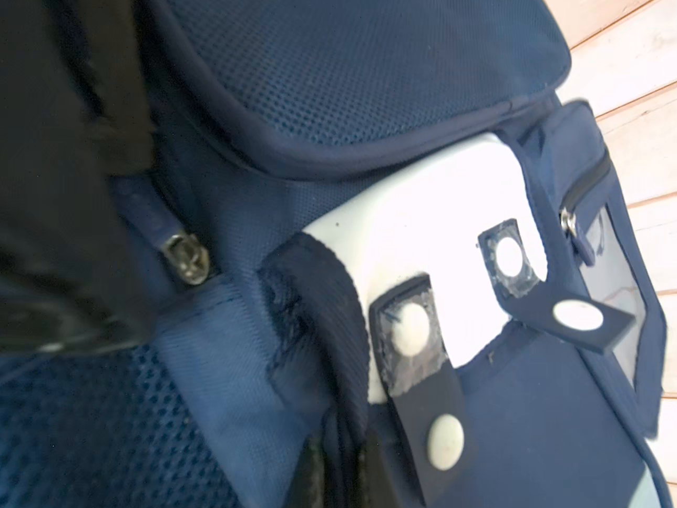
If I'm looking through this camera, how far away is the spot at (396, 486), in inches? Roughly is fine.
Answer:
4 in
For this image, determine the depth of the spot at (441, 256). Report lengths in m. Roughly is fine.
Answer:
0.12 m
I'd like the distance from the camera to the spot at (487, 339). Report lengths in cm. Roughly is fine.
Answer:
14 cm
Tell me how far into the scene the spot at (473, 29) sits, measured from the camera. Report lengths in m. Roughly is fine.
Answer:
0.15 m
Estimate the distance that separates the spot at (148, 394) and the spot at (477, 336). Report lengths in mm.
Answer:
110 mm
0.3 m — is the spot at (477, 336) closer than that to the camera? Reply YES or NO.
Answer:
YES
